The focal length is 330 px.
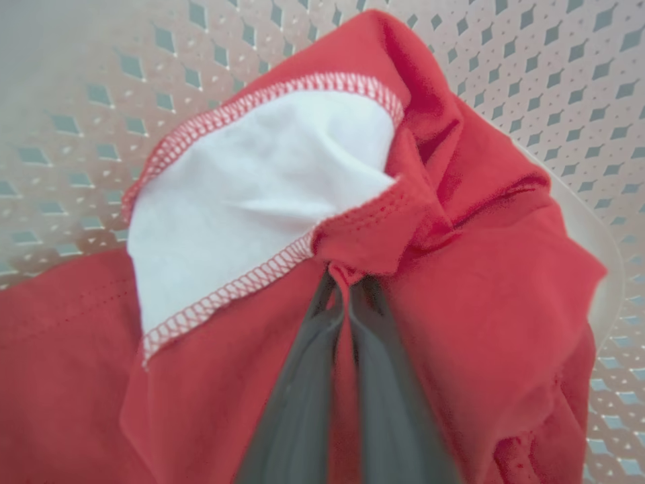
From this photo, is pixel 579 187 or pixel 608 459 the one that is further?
pixel 579 187

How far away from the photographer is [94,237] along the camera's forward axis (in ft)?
0.419

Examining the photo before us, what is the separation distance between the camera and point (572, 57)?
0.132 meters

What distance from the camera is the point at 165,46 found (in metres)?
0.105

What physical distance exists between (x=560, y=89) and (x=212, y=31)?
0.501 feet

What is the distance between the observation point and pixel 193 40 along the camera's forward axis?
0.362 ft

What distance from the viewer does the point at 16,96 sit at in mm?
86

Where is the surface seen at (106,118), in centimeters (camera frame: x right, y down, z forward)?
(-6.8, -3.9, 10.7)

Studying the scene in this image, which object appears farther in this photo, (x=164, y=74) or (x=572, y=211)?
(x=572, y=211)

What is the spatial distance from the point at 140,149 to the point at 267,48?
0.063 meters

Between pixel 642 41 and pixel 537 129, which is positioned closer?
pixel 642 41

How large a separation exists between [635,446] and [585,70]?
0.152 m

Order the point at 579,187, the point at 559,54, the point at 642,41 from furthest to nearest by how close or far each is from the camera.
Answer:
the point at 579,187 → the point at 559,54 → the point at 642,41

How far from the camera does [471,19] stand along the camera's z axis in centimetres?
14.8

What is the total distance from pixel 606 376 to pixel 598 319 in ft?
0.107

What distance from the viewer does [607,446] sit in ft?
0.350

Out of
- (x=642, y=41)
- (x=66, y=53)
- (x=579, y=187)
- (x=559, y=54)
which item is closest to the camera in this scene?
(x=66, y=53)

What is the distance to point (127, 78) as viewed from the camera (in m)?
0.103

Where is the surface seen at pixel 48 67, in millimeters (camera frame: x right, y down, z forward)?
(-72, -46, 88)

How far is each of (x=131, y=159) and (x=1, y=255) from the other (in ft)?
0.166

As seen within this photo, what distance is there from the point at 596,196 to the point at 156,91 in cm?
20.9

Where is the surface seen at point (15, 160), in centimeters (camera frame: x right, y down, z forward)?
(-8.7, -2.3, 9.5)

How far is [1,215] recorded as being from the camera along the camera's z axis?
0.327 feet
